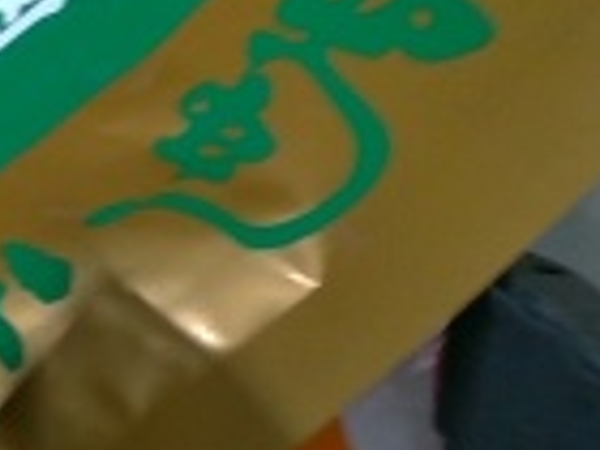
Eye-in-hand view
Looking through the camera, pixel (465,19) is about 11cm away.
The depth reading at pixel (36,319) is 10cm.
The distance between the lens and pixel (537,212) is 9cm.
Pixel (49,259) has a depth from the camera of 10cm.
